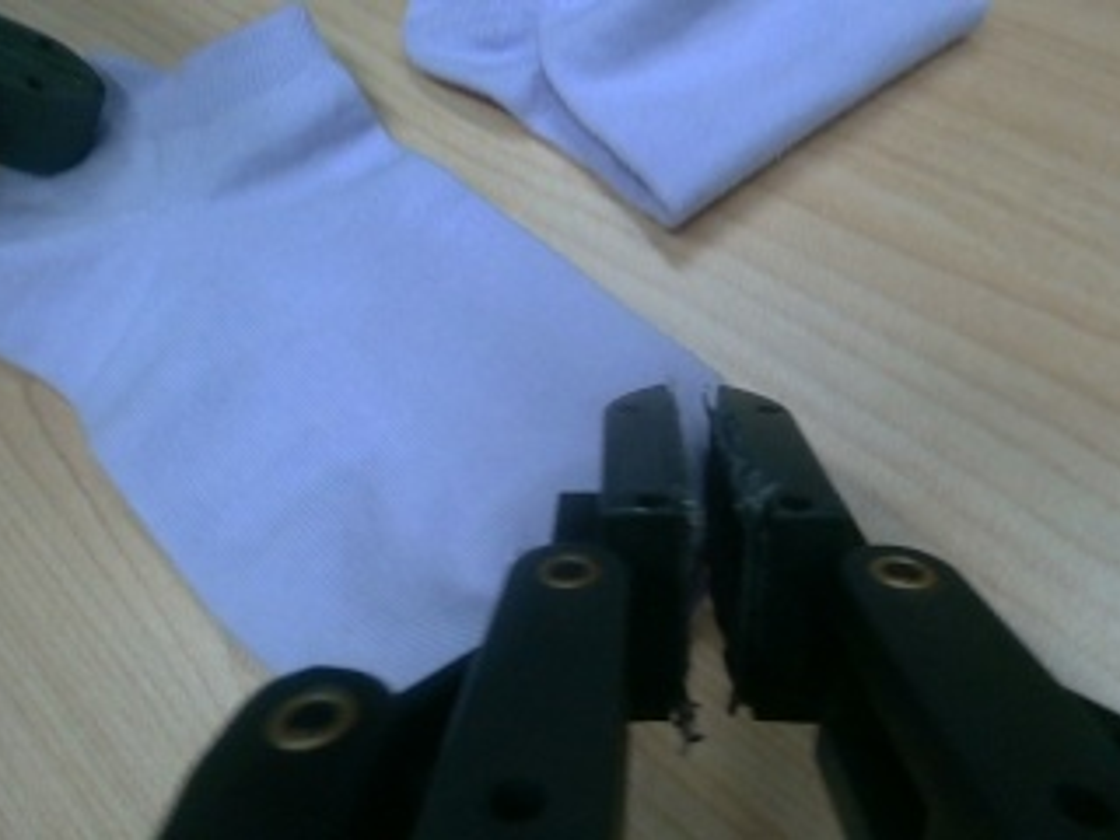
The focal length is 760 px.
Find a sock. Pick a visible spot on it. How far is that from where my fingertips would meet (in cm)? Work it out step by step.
Where the fingertips would meet: at (674, 478), depth ≈ 11.2 cm
Sock: at (309, 351), depth ≈ 13.8 cm
Ahead = object depth − fingertip depth = 13.8 − 11.2 = 2.6 cm
Right of the fingertips ≈ -6.4 cm
Down from the fingertips ≈ -2.1 cm
Distance = √(ahead² + right² + down²) = √(2.6² + (-6.4)² + (-2.1)²) = 7.2 cm
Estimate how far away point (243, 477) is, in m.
0.13
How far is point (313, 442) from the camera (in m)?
0.13
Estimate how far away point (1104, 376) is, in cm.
12.7
